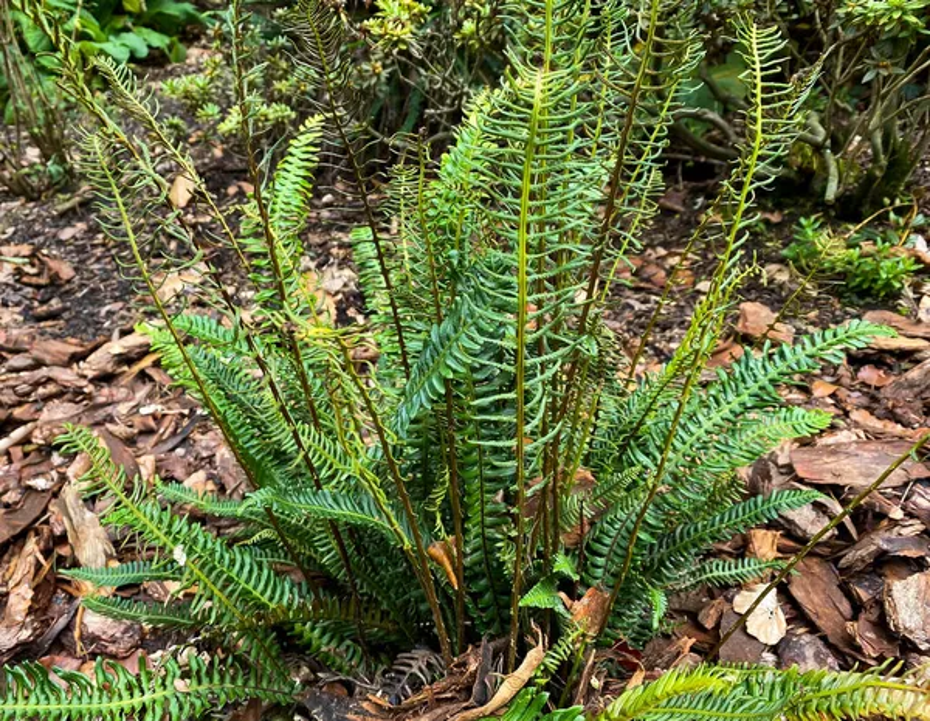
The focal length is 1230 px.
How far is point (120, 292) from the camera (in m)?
1.608
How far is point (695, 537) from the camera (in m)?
0.941
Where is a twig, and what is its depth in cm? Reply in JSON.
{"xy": [817, 540], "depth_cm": 82.1}
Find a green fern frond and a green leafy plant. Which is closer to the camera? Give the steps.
Green fern frond: pixel (124, 574), depth ≈ 100.7 cm
Green leafy plant: pixel (856, 256), depth ≈ 132.5 cm
Comparison: 100.7 < 132.5
Closer to the camera: green fern frond
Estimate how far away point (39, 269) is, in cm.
165.3
